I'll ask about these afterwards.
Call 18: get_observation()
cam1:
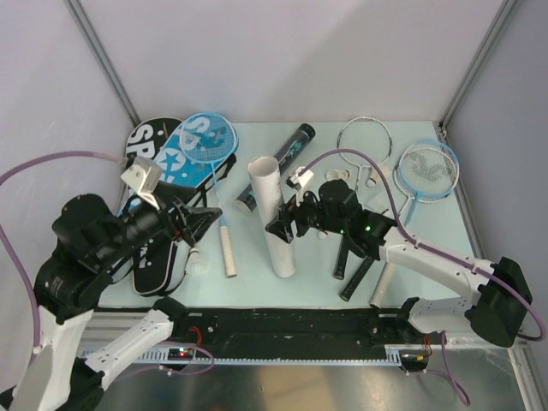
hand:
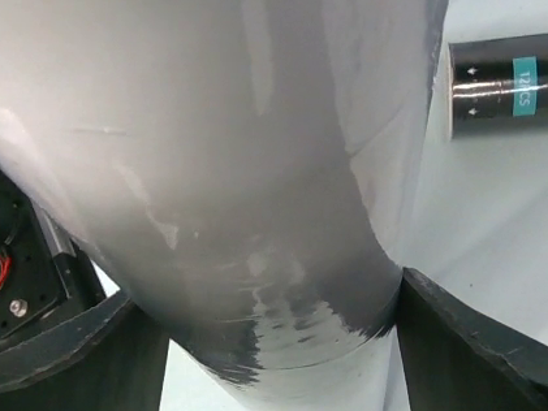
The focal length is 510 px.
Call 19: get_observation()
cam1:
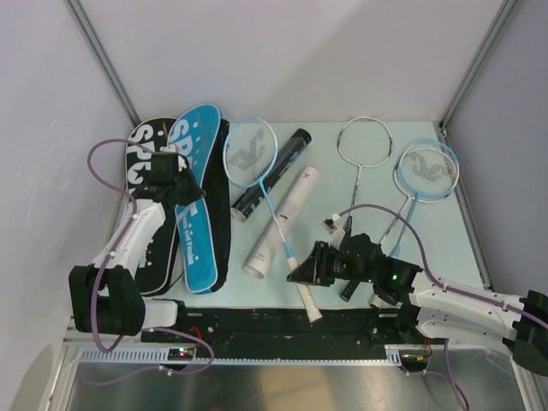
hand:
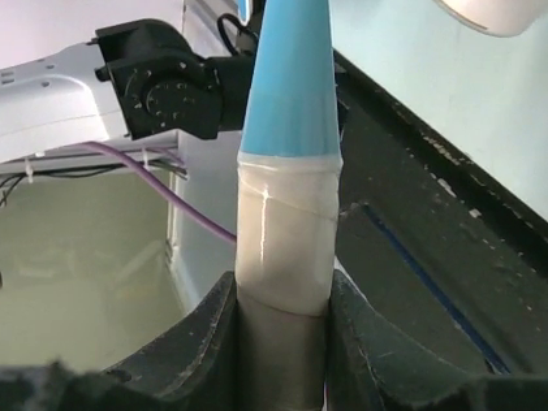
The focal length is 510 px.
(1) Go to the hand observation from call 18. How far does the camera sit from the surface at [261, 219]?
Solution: about 7.1 centimeters
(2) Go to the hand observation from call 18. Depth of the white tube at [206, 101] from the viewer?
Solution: about 5.5 centimeters
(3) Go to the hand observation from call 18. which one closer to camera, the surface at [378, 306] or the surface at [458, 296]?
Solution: the surface at [378, 306]
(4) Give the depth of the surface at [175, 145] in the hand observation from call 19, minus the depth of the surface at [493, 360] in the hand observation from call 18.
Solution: 71.3 centimeters
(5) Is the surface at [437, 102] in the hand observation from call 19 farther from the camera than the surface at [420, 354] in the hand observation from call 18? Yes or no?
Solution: yes
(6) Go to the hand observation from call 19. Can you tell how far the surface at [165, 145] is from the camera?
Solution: about 78.8 centimeters
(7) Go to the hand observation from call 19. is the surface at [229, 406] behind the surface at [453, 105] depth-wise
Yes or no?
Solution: no
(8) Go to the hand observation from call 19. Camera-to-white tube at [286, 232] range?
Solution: about 10.9 centimeters
